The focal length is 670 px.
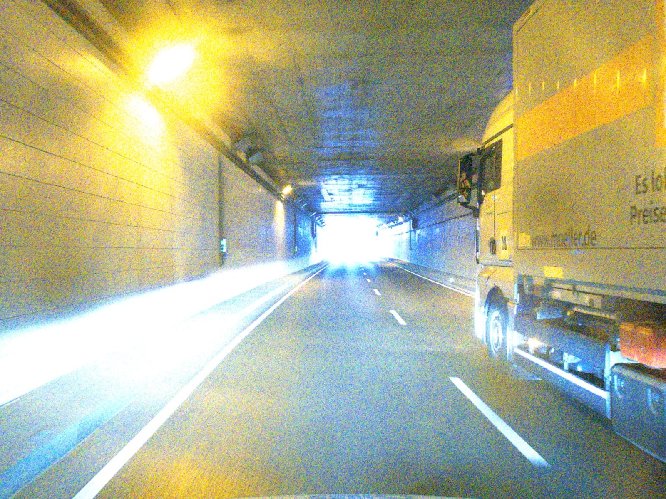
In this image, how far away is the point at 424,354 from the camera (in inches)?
385

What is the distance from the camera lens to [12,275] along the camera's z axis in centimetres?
574

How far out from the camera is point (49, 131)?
6636 mm

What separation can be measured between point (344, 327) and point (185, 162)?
4.33 metres

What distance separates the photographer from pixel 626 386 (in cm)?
510

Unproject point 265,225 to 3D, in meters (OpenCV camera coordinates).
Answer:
(-2.70, -0.91, 26.95)

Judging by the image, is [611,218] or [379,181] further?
[379,181]

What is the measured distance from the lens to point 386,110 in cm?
1603

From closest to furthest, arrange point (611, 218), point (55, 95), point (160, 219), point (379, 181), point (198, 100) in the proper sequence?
1. point (611, 218)
2. point (55, 95)
3. point (160, 219)
4. point (198, 100)
5. point (379, 181)

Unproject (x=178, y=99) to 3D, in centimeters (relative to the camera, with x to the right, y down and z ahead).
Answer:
(-289, -268, 1251)

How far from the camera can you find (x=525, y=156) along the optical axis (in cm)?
724

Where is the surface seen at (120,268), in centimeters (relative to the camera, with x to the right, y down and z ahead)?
(-280, 24, 885)

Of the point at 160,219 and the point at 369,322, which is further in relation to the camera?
the point at 369,322

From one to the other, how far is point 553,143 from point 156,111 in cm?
670

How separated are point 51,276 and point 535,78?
524 centimetres

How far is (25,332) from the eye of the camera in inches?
236

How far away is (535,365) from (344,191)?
31.8 meters

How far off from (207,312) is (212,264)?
1.75m

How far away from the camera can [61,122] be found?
686 centimetres

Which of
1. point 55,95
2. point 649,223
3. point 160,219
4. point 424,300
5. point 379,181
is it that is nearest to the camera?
point 649,223

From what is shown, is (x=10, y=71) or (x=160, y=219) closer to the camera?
(x=10, y=71)

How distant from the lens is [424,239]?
49.4 metres

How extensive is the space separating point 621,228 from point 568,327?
5.42ft
